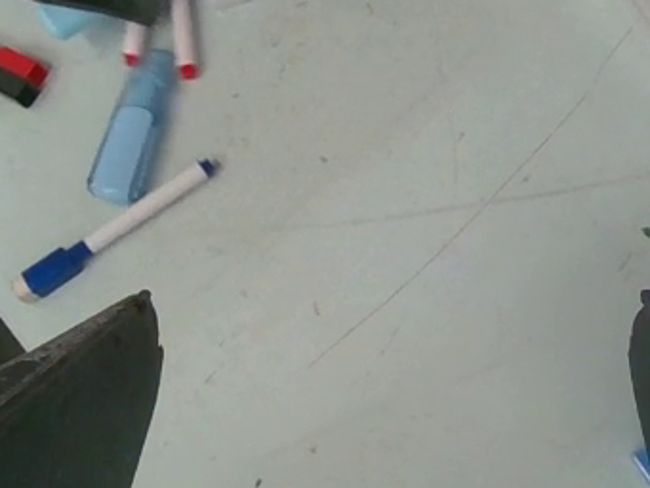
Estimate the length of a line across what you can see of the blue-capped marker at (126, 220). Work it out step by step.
Physical size ≈ 11.4 cm
Endpoints: (17, 296), (213, 160)
Size in the image = √((213 − 17)² + (296 − 160)²) = 239 px
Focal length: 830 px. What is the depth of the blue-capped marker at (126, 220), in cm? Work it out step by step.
Distance from the camera = focal length × physical size ÷ size in the image = 830 × 11.4 ÷ 239 = 39.6 cm
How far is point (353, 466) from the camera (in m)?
0.360
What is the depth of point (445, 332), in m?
0.376
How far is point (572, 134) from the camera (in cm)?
40.4
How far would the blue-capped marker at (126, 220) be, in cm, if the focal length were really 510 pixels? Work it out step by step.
Distance from the camera = focal length × physical size ÷ size in the image = 510 × 11.4 ÷ 239 = 24.3 cm
